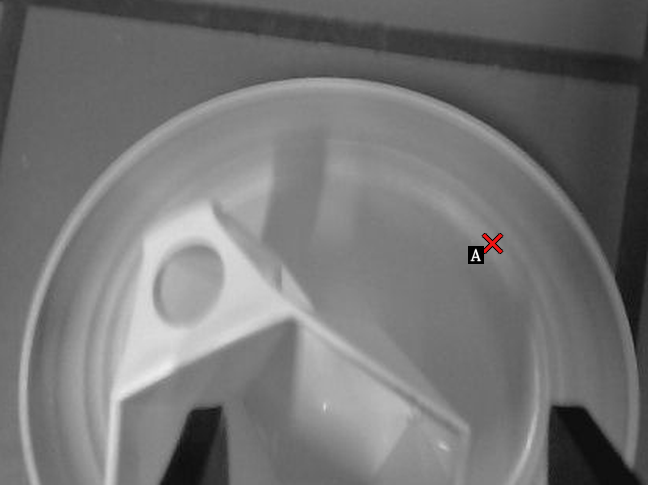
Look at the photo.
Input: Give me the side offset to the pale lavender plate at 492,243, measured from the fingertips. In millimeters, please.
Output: Right: 41 mm
